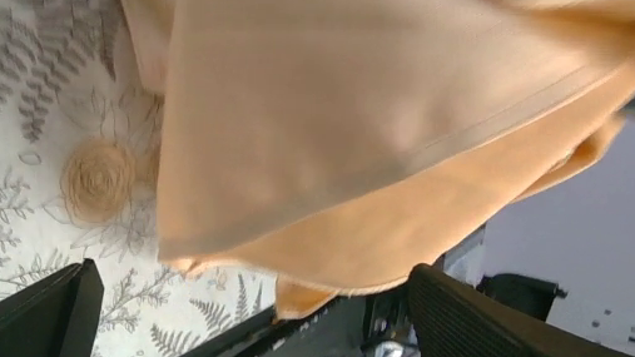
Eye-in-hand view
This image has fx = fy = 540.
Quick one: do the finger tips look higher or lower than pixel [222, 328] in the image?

Higher

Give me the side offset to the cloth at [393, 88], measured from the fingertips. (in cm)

3.5 cm to the right

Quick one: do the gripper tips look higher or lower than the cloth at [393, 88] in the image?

Lower

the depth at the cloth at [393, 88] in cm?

About 12.9 cm

